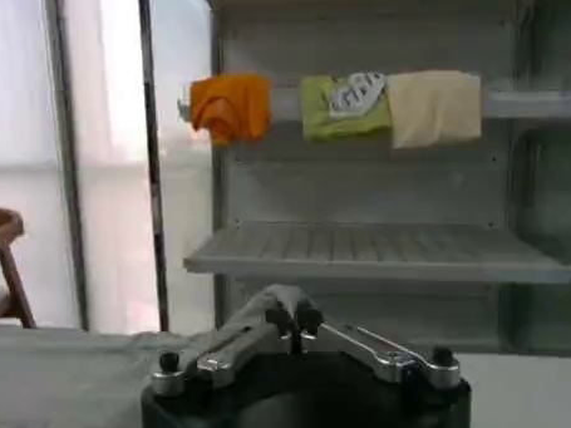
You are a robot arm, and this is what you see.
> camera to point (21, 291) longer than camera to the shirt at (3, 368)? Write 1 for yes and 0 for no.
1
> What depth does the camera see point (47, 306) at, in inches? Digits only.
70.4
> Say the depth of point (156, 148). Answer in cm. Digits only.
88.0
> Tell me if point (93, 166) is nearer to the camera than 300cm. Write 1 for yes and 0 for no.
1
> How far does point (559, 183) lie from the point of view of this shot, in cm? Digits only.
105.3
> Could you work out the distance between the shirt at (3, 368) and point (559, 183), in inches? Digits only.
47.0
